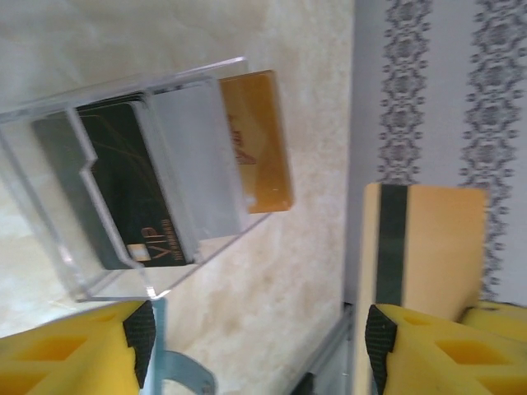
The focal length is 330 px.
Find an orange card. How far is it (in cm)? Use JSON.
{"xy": [259, 140], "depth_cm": 19.2}
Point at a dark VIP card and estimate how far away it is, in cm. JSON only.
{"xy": [132, 189], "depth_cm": 15.0}
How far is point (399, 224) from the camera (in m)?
0.122
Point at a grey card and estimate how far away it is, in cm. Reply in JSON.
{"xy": [193, 157], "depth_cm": 17.0}
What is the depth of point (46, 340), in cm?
6.9
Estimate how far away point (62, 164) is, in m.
0.166
